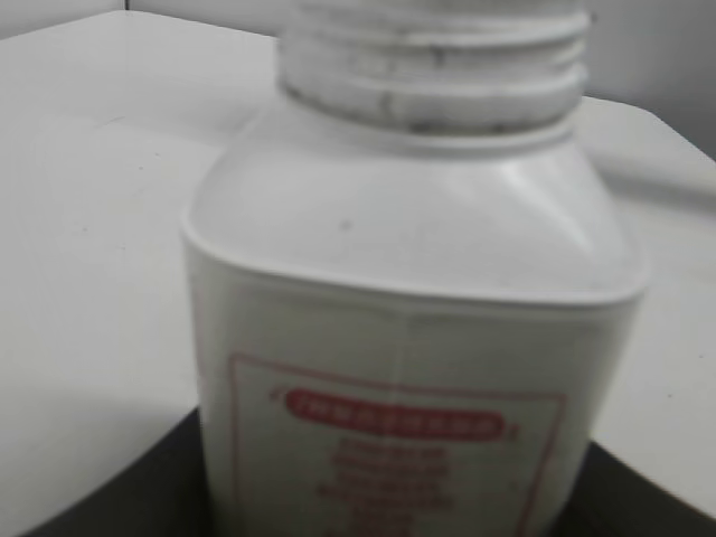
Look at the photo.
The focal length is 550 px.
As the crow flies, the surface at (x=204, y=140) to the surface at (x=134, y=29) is 26 cm.
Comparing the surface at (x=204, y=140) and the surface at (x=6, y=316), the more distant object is the surface at (x=204, y=140).
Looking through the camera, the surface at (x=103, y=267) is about 21 cm away.
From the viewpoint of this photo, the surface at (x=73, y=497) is 13 cm away.
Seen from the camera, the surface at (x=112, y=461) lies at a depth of 14 cm.
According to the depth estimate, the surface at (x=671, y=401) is 20 cm from the camera.
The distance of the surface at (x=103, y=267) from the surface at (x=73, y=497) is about 10 cm.
